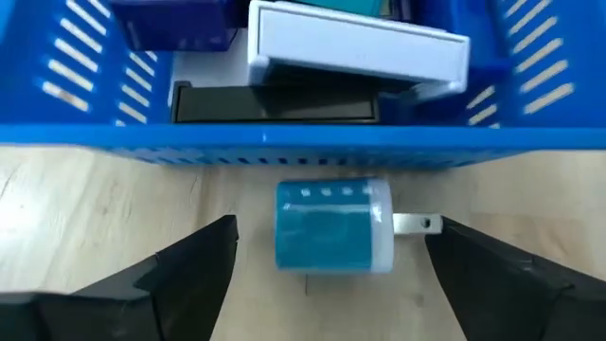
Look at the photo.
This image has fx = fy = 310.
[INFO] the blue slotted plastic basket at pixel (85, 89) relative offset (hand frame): left: 7.8 centimetres / up: 4.8 centimetres / back: 0.0 centimetres
